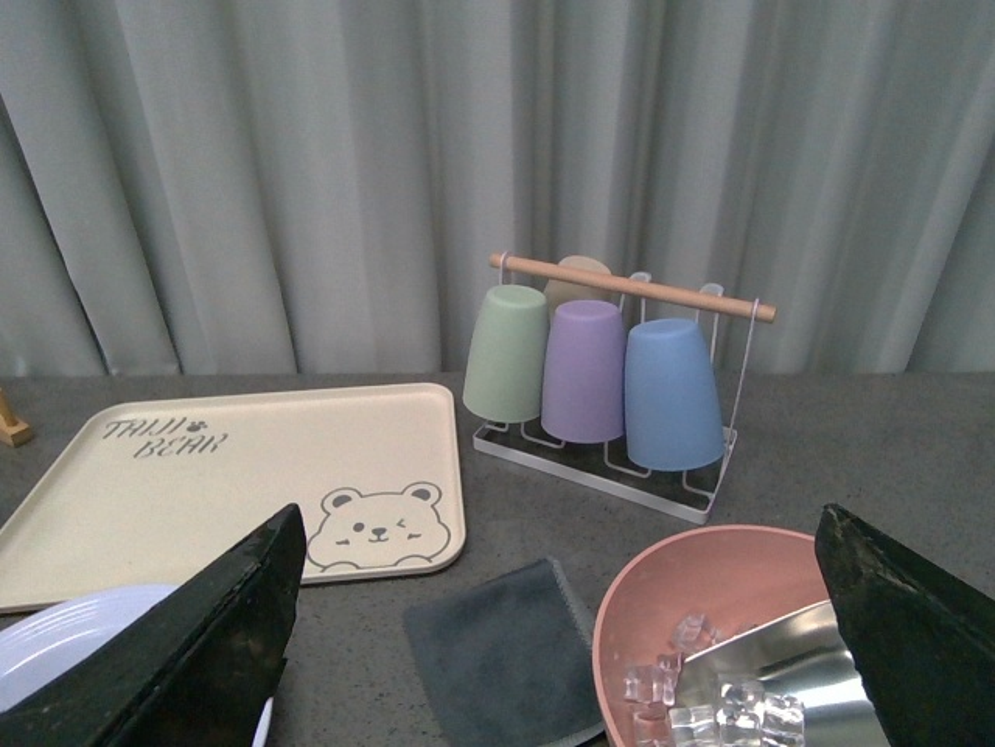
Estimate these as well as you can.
Query: How far are the fingers' ends from the pink bowl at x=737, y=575? Measure in millimeters.
Result: 337
Query: whats the distance gripper tips -> the plate at x=47, y=645
Measure in millimeters.
Result: 447
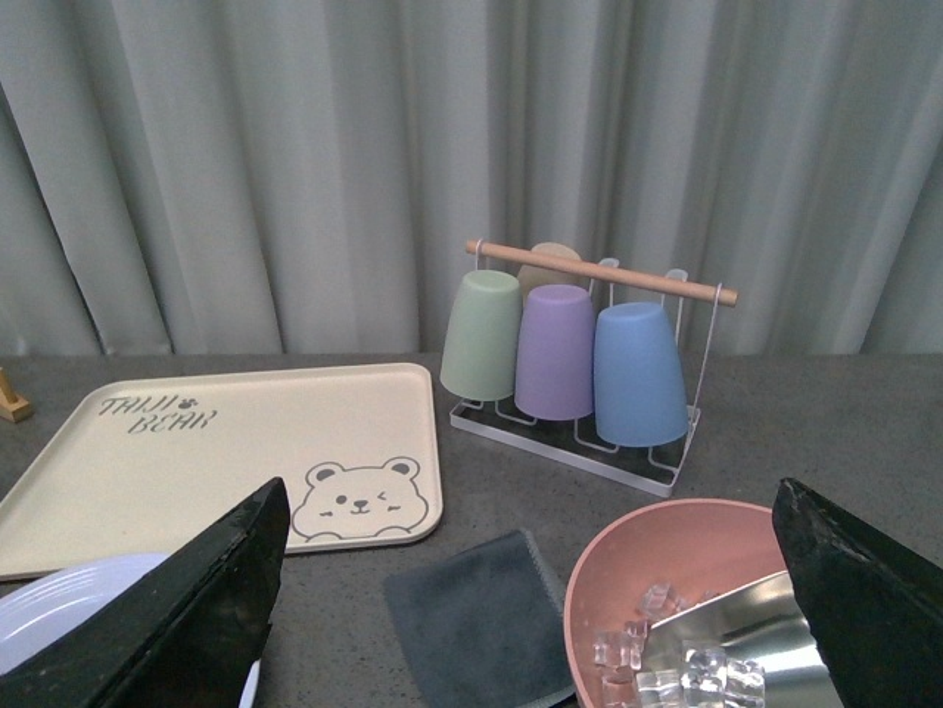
Query: How far are the fingers' ends from the pink bowl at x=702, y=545? Measure in millimeters.
Result: 337
Query: whats the distance gripper tips -> the plate at x=44, y=611
Measure in millimeters.
Result: 446
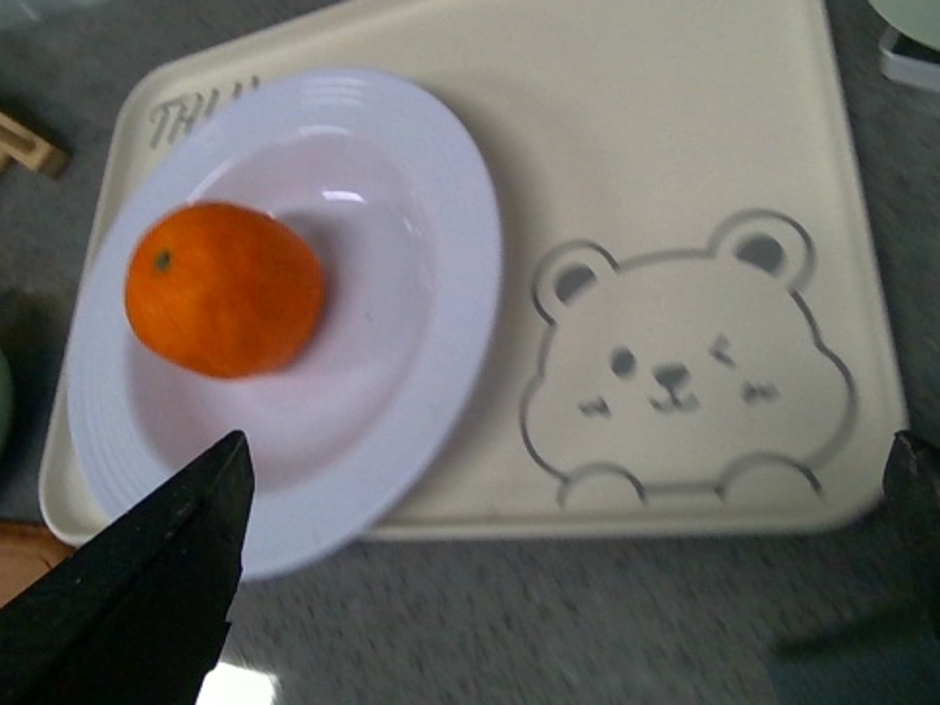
Query: How far are the fingers' ends from the orange at x=224, y=288? Measure in millimeters.
Result: 222
Query: whats the distance gripper tips -> the plate at x=354, y=155
Measure in millimeters.
Result: 279
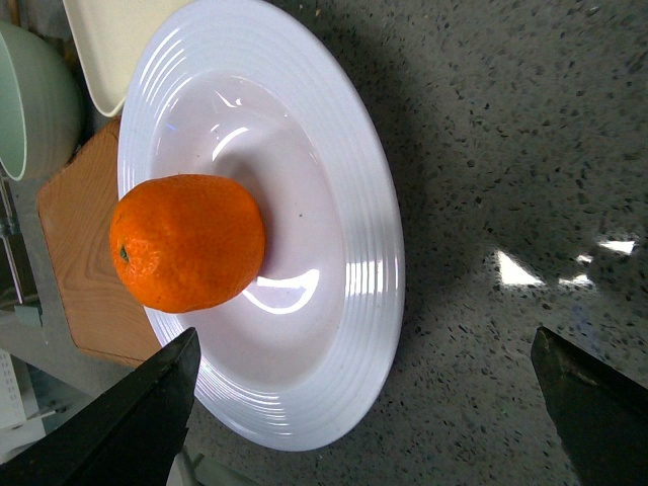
Query: How far are the fingers' ends from the wooden board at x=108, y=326? Measure in millimeters.
Result: 391
Query: whats the distance gripper tips -> the orange
Measure in millimeters.
Result: 105
